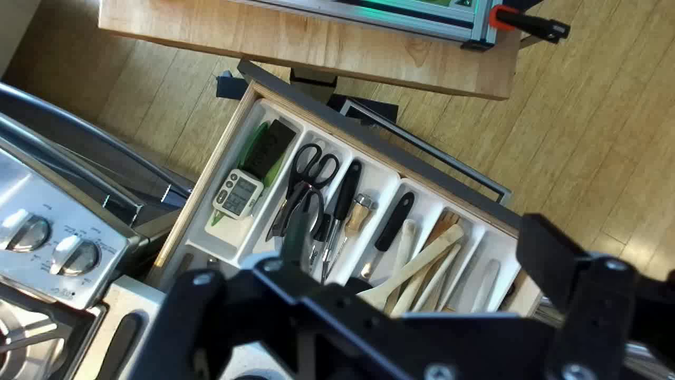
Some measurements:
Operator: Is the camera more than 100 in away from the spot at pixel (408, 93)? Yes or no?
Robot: no
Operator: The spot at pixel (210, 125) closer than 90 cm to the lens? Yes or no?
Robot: no
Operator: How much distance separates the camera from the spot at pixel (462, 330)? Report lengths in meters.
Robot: 0.093 m
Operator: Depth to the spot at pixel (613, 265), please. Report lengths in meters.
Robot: 0.116 m
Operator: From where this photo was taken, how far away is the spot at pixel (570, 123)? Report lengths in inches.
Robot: 60.0 in
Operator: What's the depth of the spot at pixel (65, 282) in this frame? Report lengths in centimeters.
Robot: 52.1 cm
